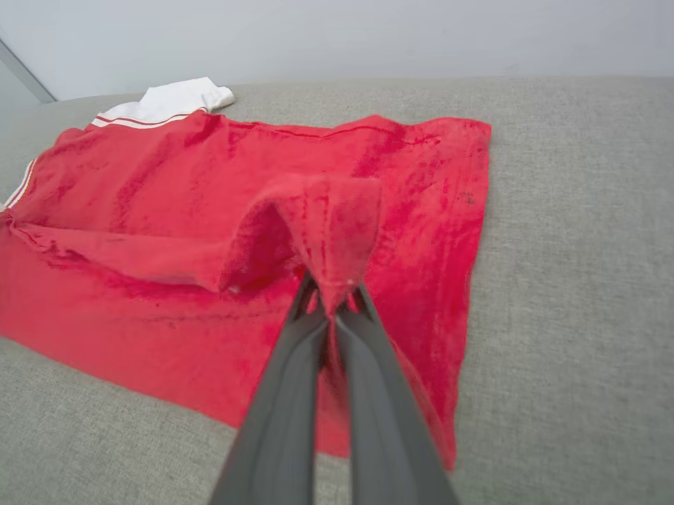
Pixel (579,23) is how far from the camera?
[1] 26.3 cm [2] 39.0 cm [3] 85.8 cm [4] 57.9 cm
2
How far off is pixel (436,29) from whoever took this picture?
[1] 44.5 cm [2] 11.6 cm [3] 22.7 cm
1
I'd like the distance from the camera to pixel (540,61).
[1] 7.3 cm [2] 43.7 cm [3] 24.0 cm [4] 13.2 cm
2
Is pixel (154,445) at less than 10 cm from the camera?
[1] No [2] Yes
1
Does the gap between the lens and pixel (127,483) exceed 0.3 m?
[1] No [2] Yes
1
